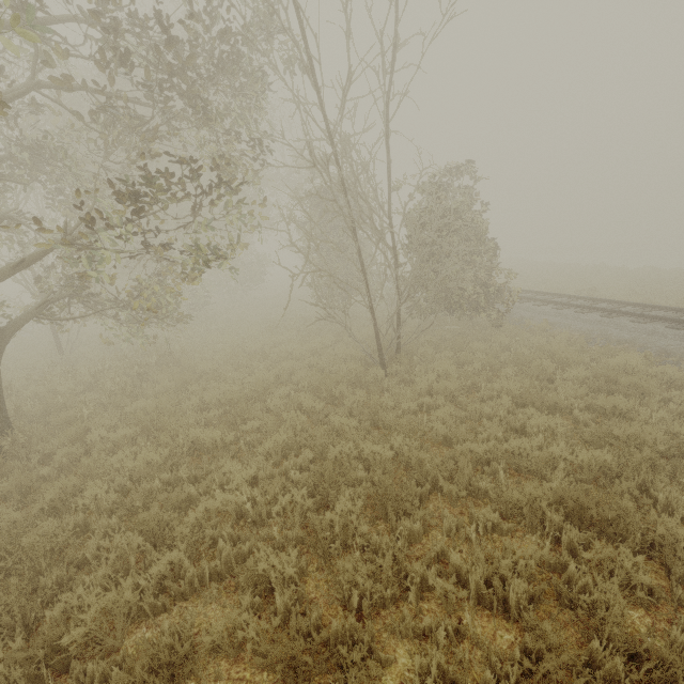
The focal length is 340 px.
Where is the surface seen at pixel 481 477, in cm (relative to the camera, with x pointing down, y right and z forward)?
(211, 218, 534)

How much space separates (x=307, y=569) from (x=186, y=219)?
18284 millimetres

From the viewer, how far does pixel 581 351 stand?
34.4ft

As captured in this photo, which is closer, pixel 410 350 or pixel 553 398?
pixel 553 398

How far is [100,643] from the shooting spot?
138 inches

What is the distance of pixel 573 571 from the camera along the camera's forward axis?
12.3 ft

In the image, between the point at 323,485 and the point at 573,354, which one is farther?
the point at 573,354

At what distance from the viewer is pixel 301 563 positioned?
3986 mm

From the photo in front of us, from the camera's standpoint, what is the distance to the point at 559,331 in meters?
11.7

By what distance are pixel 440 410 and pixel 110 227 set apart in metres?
6.45

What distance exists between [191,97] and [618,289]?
21.4 metres

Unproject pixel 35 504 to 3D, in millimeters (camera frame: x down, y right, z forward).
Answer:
(2344, -4403, 4918)

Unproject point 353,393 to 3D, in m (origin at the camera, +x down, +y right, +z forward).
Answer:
(1.28, 0.28, 8.47)

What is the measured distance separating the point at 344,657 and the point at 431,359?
25.6 ft

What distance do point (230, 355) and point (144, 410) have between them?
12.1 ft

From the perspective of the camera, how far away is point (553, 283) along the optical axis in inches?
832

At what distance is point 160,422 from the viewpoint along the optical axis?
22.4ft

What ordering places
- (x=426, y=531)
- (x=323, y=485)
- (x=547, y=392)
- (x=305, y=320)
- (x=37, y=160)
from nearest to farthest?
1. (x=426, y=531)
2. (x=323, y=485)
3. (x=547, y=392)
4. (x=37, y=160)
5. (x=305, y=320)

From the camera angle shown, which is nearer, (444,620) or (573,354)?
(444,620)

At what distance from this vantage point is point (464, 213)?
38.2 ft

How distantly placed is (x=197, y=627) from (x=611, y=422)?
715 centimetres

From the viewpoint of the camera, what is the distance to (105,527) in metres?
4.77

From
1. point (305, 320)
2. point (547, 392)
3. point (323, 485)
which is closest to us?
point (323, 485)
